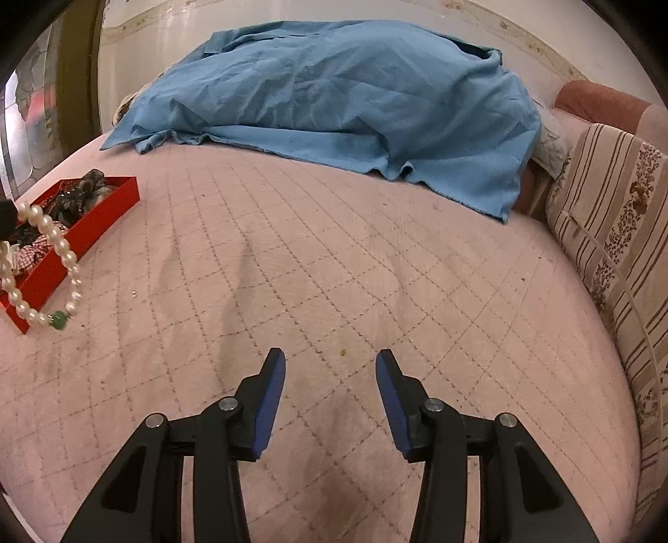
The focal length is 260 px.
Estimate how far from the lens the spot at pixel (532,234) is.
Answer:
0.38 metres
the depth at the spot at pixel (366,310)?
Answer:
0.20 metres
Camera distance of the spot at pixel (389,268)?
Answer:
0.24 metres
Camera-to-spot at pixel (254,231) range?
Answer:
0.25 metres
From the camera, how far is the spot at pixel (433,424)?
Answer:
0.07 metres
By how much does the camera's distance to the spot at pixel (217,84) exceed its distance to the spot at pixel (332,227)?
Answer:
0.10 metres
